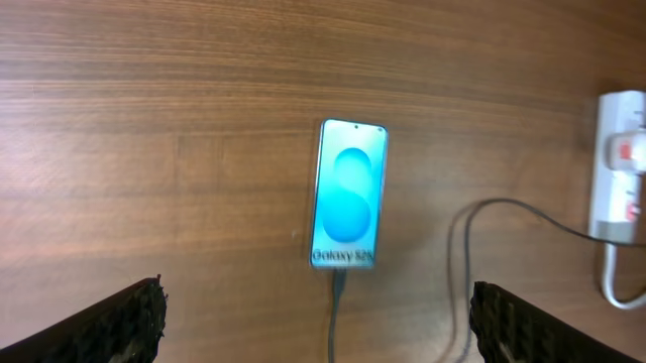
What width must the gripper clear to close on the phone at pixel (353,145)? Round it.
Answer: 0.07 m wide.
